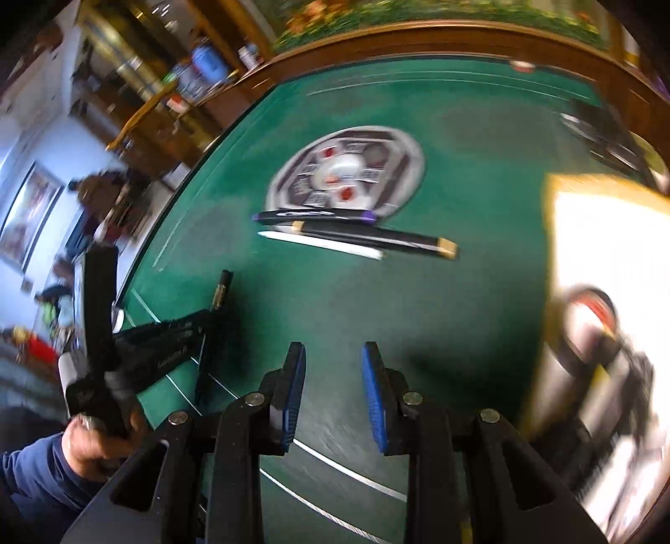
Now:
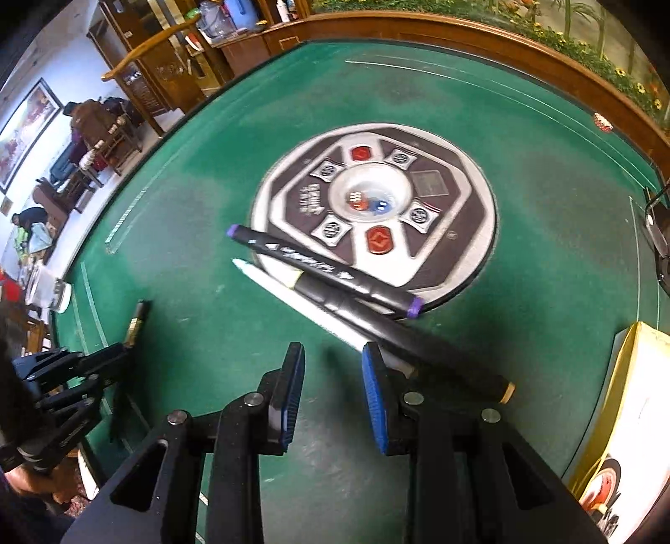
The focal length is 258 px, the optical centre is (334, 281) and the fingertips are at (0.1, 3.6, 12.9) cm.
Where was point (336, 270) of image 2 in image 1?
[323, 213]
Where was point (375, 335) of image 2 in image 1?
[353, 237]
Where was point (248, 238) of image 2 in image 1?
[267, 217]
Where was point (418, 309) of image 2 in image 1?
[376, 218]
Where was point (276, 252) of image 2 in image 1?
[286, 217]
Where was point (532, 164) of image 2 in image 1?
[449, 118]
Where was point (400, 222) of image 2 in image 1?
[359, 181]
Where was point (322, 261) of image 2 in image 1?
[314, 211]
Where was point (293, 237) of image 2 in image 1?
[295, 208]
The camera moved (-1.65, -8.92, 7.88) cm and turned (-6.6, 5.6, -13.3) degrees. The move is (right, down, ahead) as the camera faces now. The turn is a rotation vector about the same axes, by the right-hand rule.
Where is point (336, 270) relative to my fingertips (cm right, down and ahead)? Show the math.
In image 1: (323, 213)
Lens distortion: small
Corrected for the turn = (323, 213) rotated by (6.6, -5.6, 13.3) degrees = (317, 176)
Disparity in y = 176 - 270 = -94 px
Pixels from centre = 176 - 281 = -105 px
Depth = (focal length * move down - pixels from centre * move ahead) / disparity = (258 * (-8.92) - (-105) * 7.88) / (-94) = (-2301.36 - (-827.4)) / (-94) = -1473.96 / (-94) = 15.7 cm
Right of the camera = (x - centre x) * depth / focal length = (336 - 334) * 15.7 / 258 = 0.1 cm
Down from the camera = (y - centre y) * depth / focal length = (270 - 281) * 15.7 / 258 = -0.7 cm
Offset = (right, down, depth) - fingertips = (0.1, -0.7, 15.7) - (0.1, 3.6, 12.9) = (0.0, -4.3, 2.8) cm
Would the fingertips close on that exact spot? no
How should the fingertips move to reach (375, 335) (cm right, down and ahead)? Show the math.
In image 1: (353, 237)
Lens distortion: small
Corrected for the turn = (353, 237) rotated by (6.6, -5.6, 13.3) degrees = (341, 209)
Disparity in y = 209 - 335 = -126 px
Pixels from centre = 209 - 281 = -72 px
Depth = (focal length * move down - pixels from centre * move ahead) / disparity = (258 * (-8.92) - (-72) * 7.88) / (-126) = (-2301.36 - (-567.36)) / (-126) = -1734 / (-126) = 13.8 cm
Right of the camera: about 2.3 cm
Down from the camera: about 3.0 cm
Offset = (right, down, depth) - fingertips = (2.3, 3.0, 13.8) - (0.1, 3.6, 12.9) = (2.2, -0.6, 0.9) cm
Would the fingertips close on that exact spot? maybe
